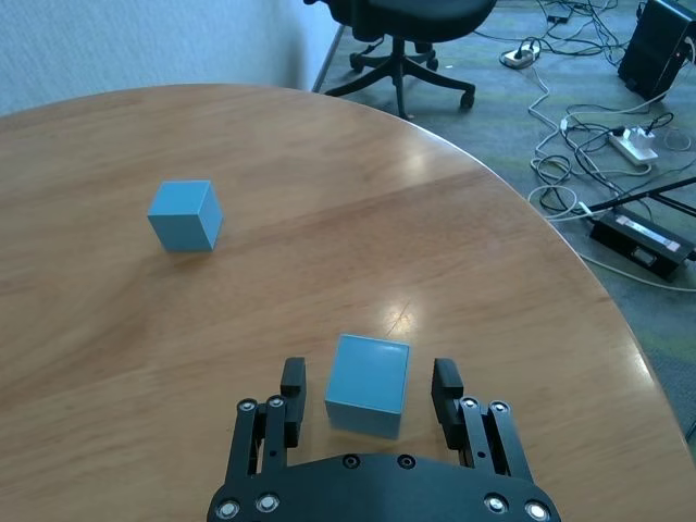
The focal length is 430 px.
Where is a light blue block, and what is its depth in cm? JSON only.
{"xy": [369, 383], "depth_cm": 16.5}
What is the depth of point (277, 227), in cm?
26.9
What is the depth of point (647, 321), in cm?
105.1
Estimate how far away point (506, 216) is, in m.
0.266
